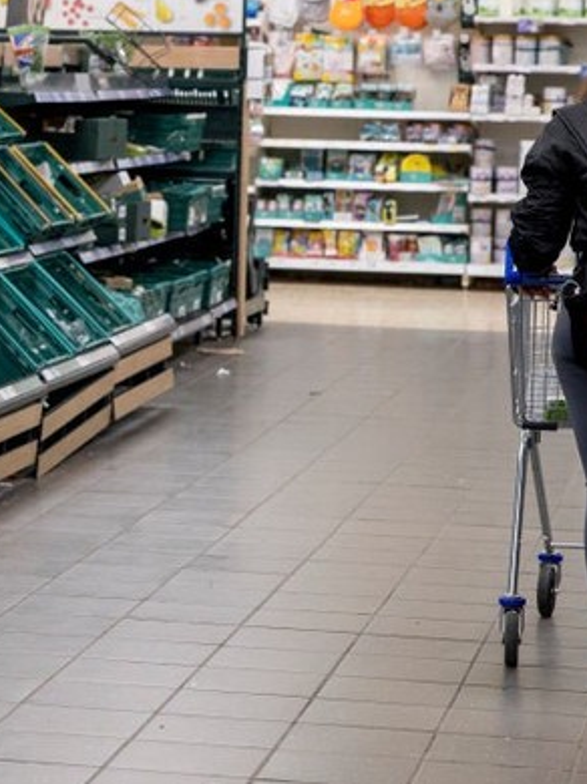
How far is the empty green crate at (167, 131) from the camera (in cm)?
1132.8
